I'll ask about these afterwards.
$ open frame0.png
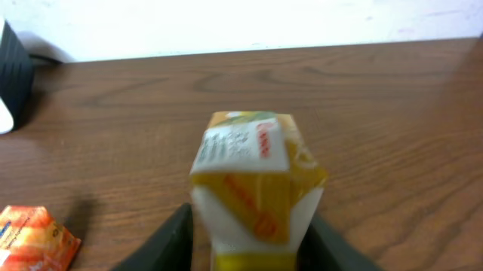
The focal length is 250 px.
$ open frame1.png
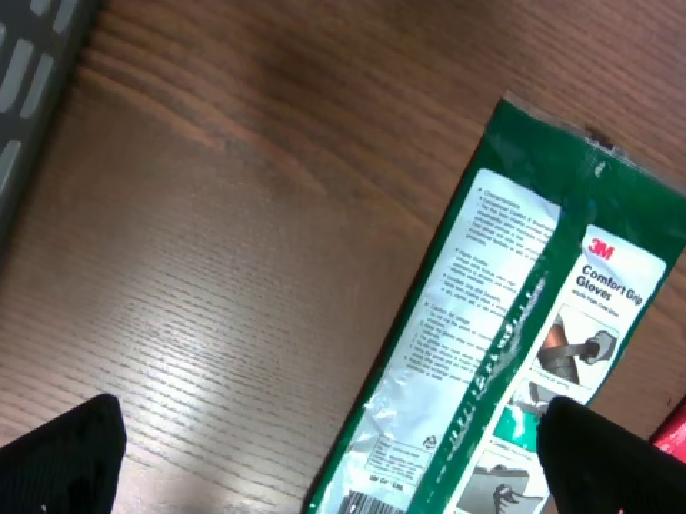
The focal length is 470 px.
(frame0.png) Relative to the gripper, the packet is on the left.
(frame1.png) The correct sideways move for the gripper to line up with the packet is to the right.
